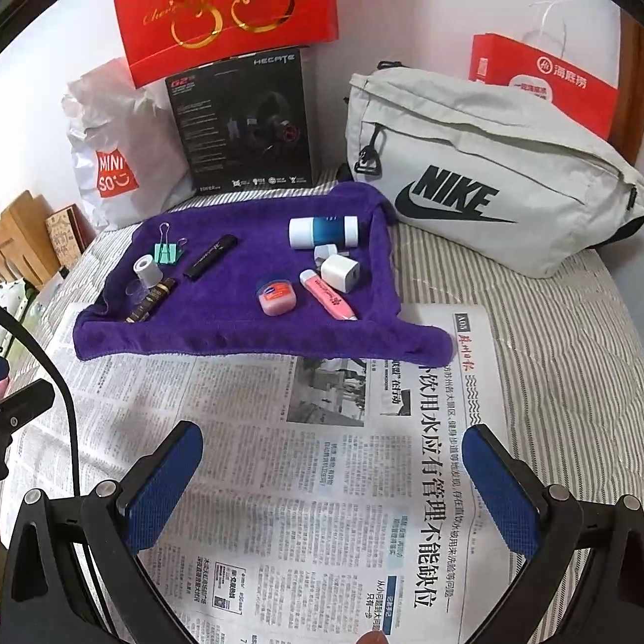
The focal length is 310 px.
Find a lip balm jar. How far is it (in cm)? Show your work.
Pixel: (276, 294)
Edges: (259, 301), (293, 290)
Size in the image = sqrt((293 - 259)**2 + (301 - 290)**2) = 36 px
True size ~ 3.3 cm
Distance from the camera = focal length * true size / size in the image = 310 * 3.3 / 36 = 28.4 cm
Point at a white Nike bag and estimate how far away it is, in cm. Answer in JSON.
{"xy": [490, 168], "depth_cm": 25.2}
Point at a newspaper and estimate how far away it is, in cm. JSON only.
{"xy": [331, 515], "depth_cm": 18.1}
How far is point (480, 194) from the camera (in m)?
0.270
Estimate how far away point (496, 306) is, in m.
0.283
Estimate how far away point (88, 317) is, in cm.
26.1
